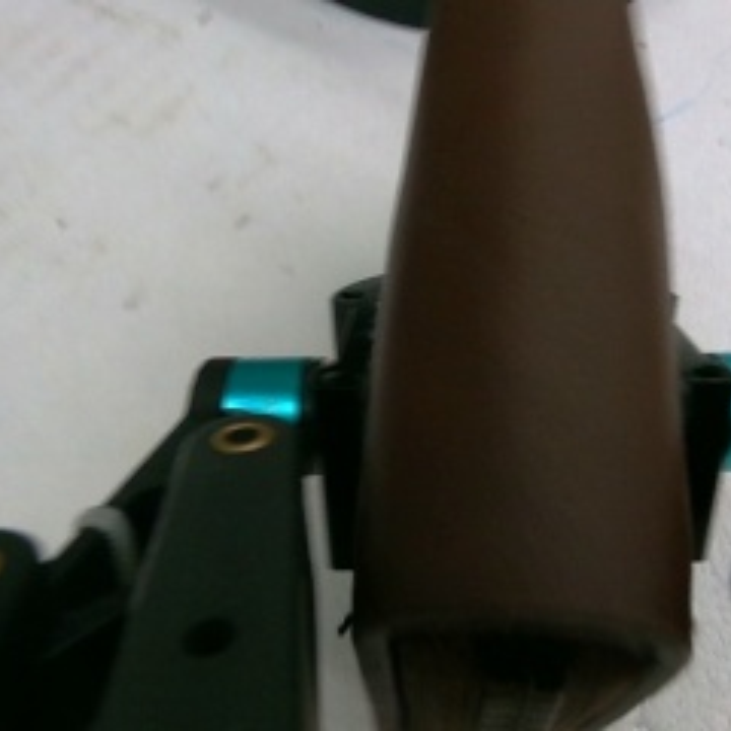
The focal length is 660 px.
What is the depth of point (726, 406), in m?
0.087
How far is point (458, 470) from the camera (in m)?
0.070
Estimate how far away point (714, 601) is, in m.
0.126
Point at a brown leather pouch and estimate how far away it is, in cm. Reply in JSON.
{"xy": [522, 555], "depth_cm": 6.6}
